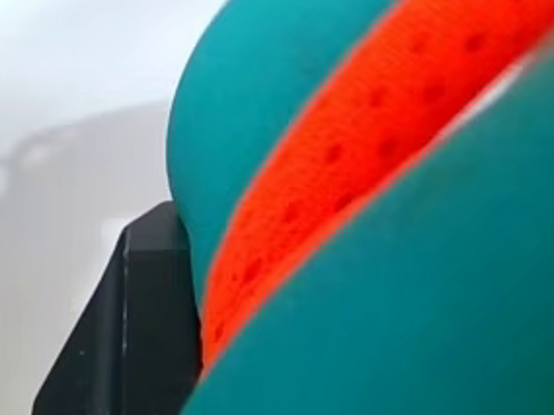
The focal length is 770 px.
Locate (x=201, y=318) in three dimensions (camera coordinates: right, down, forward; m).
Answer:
(-0.007, 0.010, 0.068)

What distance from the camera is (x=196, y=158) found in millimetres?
74

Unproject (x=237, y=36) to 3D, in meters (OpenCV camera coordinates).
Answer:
(-0.004, -0.017, 0.074)

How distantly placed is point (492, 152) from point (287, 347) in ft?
0.071

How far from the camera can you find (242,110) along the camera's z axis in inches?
2.75

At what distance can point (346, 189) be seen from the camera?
0.221ft

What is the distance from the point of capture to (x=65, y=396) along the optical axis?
6.6cm

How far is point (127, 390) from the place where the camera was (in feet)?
0.214

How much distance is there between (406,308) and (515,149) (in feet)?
0.047

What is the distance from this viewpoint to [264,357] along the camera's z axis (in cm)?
6.3

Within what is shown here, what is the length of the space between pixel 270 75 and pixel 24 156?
386 mm

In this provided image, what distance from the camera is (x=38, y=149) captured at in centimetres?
43.0

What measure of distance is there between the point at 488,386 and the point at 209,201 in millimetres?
28

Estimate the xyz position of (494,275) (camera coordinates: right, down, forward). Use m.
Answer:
(0.015, 0.005, 0.058)

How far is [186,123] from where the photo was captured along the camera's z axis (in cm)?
7.6

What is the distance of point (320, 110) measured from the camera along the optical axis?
2.57 inches

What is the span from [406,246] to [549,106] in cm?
1.5

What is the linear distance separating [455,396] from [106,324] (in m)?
0.030
